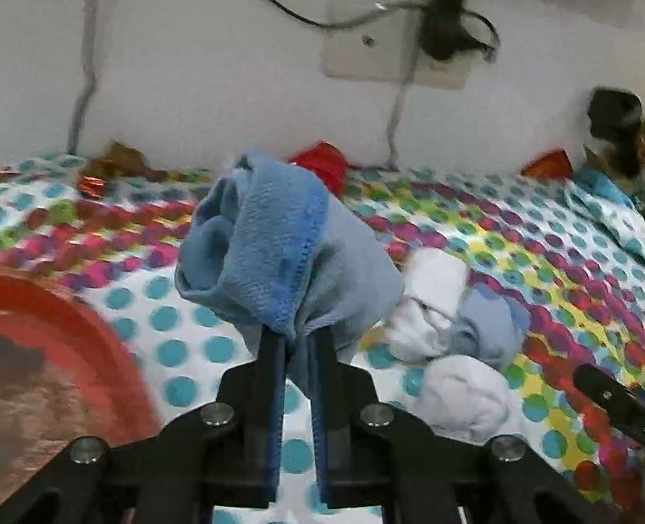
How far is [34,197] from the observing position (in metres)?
0.36

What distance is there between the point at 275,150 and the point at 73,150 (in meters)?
0.25

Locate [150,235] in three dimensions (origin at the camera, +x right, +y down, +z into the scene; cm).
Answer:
(-16.3, -2.3, 37.8)

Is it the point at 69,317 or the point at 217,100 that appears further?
the point at 217,100

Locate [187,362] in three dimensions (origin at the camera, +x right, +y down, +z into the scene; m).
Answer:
(-0.094, 0.073, 0.286)

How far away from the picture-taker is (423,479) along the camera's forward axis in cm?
6.3

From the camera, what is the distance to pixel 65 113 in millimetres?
399

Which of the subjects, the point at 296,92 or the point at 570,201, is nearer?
the point at 296,92

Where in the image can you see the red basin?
[26, 292]

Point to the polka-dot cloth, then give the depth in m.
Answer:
(177,348), 0.294 m

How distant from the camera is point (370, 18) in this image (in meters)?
0.38

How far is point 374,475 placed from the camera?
0.232 feet

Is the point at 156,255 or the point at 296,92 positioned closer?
the point at 156,255

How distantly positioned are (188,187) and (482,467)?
1.407 feet

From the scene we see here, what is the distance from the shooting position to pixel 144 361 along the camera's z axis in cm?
28.0

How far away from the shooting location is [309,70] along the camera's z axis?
418 mm

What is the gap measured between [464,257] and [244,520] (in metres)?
0.31

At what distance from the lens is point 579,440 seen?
10.30 inches

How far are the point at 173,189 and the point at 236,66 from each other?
5.88 inches
